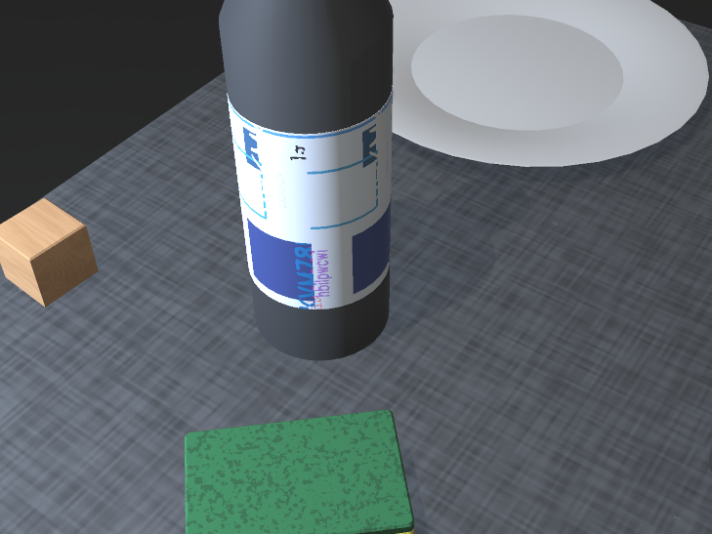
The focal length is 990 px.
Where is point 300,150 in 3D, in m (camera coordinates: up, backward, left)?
(0.051, -0.433, 0.024)

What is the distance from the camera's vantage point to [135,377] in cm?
52.4

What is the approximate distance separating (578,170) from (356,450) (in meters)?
0.288

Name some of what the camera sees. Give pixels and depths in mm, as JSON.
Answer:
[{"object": "block", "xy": [44, 251], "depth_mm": 541}, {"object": "plate", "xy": [537, 66], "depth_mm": 728}, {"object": "sponge", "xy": [299, 487], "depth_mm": 431}]

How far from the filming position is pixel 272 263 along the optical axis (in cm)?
49.0

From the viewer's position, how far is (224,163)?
25.82 inches

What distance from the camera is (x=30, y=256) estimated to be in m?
0.537

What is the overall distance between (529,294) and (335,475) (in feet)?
0.608

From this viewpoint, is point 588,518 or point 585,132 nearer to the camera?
point 588,518

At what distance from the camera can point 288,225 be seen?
466 millimetres

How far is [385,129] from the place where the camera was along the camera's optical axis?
1.483 feet

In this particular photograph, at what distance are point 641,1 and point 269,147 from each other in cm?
45.1

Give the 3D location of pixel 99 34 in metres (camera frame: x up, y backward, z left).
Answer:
(0.471, -1.998, 0.521)

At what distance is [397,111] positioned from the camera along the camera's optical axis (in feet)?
2.209

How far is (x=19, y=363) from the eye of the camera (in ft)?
1.746

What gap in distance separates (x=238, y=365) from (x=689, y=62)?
404 millimetres
